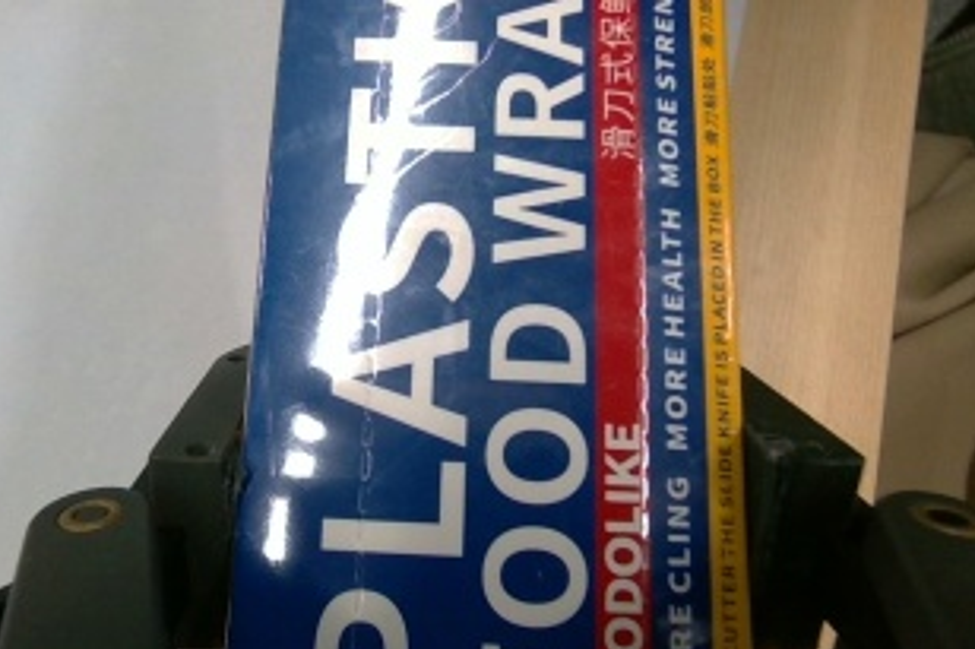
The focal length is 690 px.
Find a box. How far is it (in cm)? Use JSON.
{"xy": [489, 587], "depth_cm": 7.2}
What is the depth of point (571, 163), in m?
0.082
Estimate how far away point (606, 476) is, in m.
0.075
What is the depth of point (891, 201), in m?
0.227
